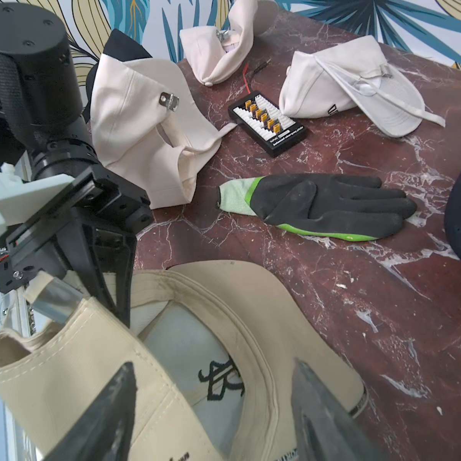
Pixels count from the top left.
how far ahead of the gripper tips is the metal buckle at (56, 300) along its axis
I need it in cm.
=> 5.6 cm
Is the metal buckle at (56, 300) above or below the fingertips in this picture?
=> above
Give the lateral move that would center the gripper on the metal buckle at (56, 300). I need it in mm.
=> left 93 mm
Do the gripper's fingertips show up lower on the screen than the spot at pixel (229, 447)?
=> no
